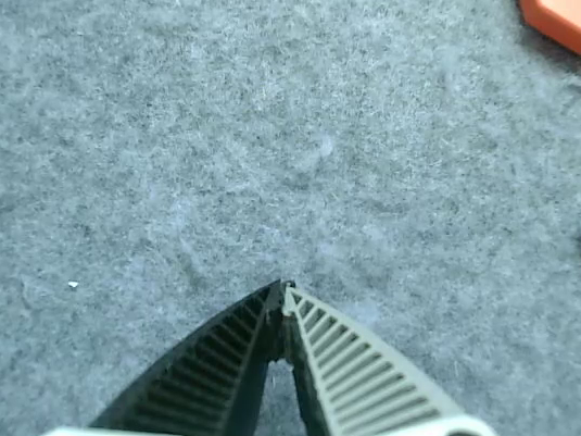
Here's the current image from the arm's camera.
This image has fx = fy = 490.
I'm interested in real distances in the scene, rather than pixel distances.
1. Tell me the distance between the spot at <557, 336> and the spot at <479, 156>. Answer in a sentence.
It's about 5.4 cm.
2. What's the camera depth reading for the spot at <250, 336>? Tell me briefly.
10.8 cm or so.
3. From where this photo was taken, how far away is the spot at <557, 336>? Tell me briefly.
Depth: 13.1 cm.
